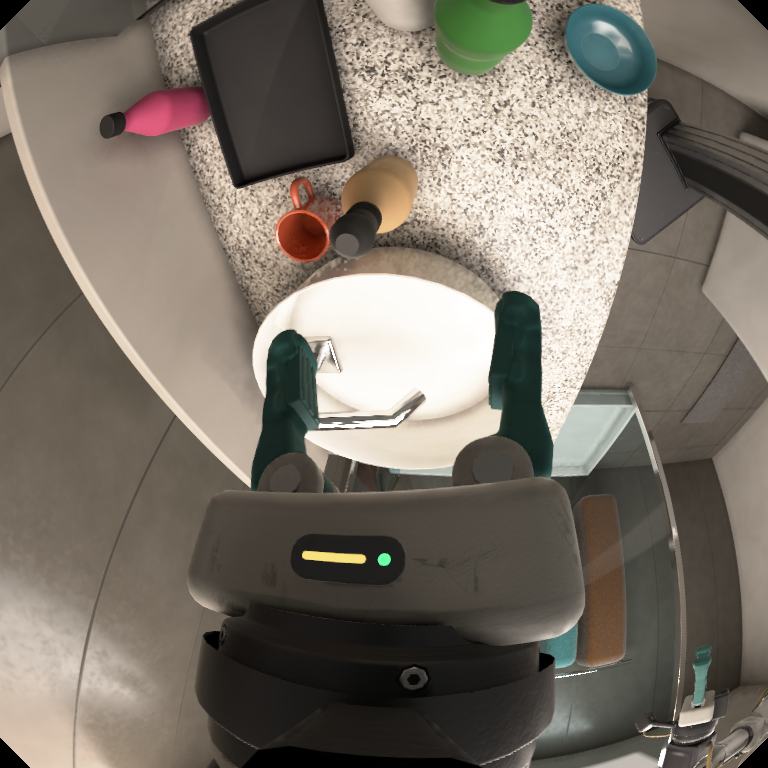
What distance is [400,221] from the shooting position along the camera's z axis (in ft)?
0.970

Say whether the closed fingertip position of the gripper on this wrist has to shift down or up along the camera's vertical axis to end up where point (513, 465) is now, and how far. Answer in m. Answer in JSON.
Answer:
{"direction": "down", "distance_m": 0.038}

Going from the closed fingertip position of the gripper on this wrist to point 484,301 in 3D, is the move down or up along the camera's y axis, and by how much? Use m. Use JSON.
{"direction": "up", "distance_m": 0.081}

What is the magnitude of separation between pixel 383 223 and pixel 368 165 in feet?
0.286

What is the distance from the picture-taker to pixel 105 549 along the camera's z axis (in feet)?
1.755

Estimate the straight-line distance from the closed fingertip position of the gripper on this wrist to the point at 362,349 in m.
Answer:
0.488

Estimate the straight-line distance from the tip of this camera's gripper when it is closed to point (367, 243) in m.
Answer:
0.131

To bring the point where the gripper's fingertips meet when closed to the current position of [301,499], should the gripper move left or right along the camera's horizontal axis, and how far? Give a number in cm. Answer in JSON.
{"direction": "left", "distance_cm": 2.1}

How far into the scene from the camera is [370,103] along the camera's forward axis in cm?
28.5

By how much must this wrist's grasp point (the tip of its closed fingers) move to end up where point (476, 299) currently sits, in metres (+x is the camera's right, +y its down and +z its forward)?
(0.103, -0.079, 0.231)

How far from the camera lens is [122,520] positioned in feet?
2.026

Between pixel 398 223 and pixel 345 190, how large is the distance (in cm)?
6.5

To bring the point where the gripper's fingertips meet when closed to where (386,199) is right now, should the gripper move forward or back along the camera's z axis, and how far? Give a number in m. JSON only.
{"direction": "forward", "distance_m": 0.137}

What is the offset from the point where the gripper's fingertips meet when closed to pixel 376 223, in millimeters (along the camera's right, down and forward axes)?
(-12, -113, 119)

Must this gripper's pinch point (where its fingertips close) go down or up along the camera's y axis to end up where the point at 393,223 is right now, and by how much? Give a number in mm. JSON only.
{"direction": "up", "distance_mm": 140}

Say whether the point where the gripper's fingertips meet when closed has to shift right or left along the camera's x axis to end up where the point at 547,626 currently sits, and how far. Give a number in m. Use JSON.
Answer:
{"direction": "right", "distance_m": 0.016}

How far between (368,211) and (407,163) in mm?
171

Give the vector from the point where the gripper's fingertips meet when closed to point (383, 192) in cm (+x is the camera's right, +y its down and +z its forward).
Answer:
(-0.6, -15.7, 13.5)

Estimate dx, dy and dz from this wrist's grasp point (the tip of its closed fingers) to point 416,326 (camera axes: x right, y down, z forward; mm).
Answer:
(51, -80, 421)

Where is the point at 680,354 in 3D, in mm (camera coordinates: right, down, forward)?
(1842, -183, 1333)
